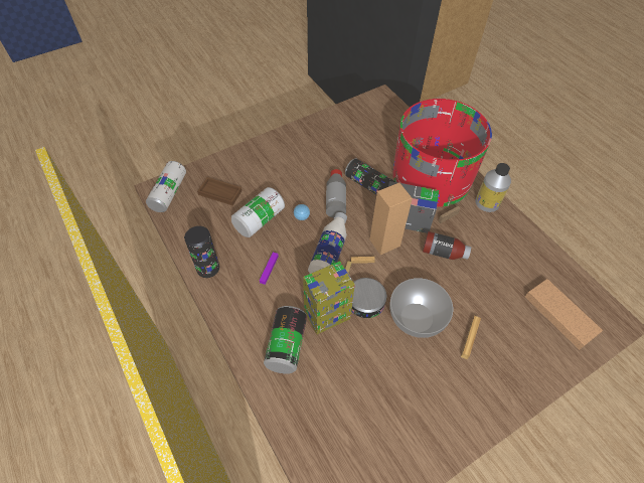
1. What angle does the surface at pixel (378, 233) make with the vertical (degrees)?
approximately 0°
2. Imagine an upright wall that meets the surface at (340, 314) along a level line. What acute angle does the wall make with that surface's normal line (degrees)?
approximately 90°
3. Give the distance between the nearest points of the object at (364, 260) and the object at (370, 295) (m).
approximately 0.057m
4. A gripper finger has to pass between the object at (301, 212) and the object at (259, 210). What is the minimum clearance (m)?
approximately 0.024m
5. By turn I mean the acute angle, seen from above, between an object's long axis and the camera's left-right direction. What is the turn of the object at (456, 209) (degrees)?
approximately 33°
